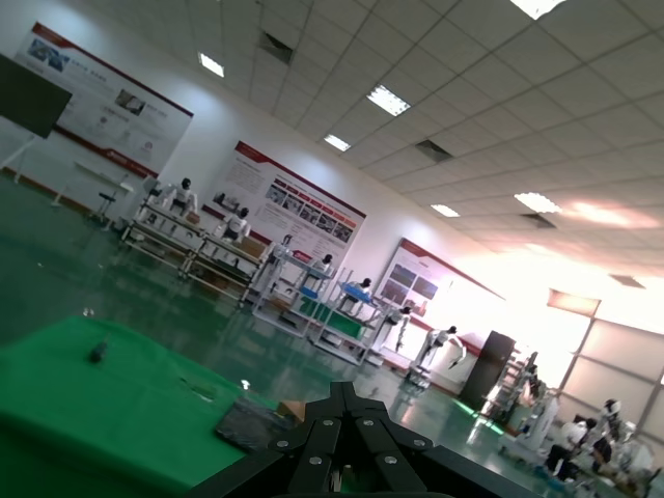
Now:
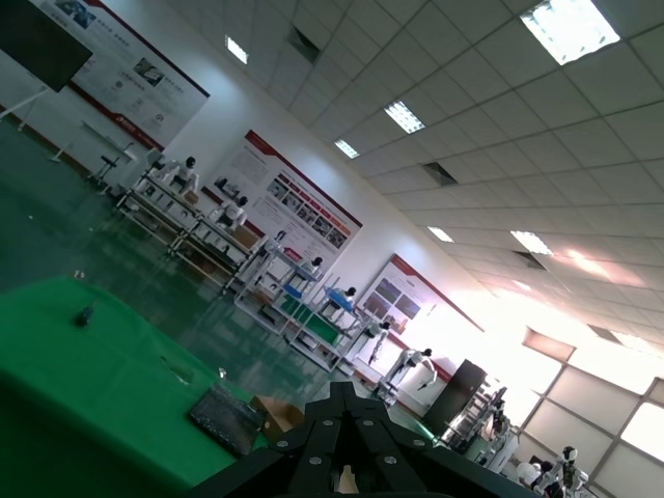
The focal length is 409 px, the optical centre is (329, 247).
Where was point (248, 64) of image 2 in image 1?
[225, 77]
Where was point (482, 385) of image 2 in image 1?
[513, 353]
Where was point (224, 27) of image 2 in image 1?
[196, 44]
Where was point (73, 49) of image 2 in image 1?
[52, 94]
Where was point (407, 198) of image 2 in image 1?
[405, 181]
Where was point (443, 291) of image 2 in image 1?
[457, 266]
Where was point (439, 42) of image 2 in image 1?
[408, 19]
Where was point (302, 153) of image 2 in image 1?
[294, 154]
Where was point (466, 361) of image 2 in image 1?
[493, 332]
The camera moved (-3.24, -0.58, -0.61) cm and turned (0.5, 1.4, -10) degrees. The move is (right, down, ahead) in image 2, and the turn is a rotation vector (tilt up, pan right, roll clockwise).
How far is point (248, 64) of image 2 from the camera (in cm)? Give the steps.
Match in image 1: (225, 77)
Lens distortion: small
With the camera's turn undone = (225, 77) rotated by (-0.5, -1.4, 10) degrees = (246, 64)
Parallax in x = 246 − 248 = -2 px, too small to triangulate
Depth ≈ 733.4 cm
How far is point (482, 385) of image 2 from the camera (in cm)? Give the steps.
Match in image 1: (513, 353)
Lens distortion: small
With the camera's turn undone = (513, 353) rotated by (-0.5, -1.4, 10) degrees = (480, 385)
Parallax in x = 480 − 482 = -2 px, too small to triangulate
Depth ≈ 784.3 cm
